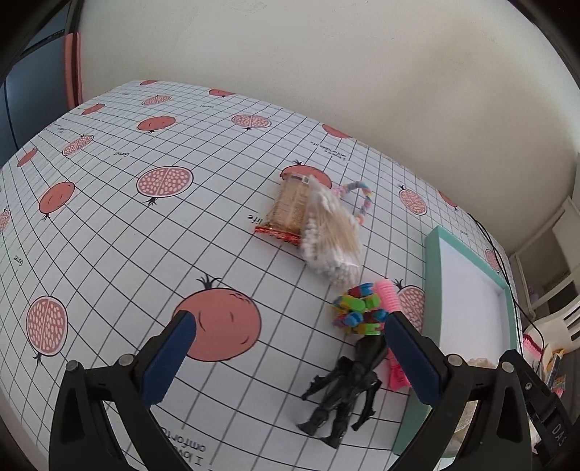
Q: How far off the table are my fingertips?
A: 53 mm.
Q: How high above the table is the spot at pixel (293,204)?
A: 25 mm.
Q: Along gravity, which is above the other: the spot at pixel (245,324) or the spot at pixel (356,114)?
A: The spot at pixel (356,114).
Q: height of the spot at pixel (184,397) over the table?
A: 0 mm.
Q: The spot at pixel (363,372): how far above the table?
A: 28 mm.
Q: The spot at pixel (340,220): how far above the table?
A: 40 mm.
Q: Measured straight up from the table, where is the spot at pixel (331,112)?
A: 19 mm.
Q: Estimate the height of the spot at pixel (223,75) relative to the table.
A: 28 mm.
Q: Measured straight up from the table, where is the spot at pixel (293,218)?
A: 24 mm.
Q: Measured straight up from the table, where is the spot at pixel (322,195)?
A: 50 mm.
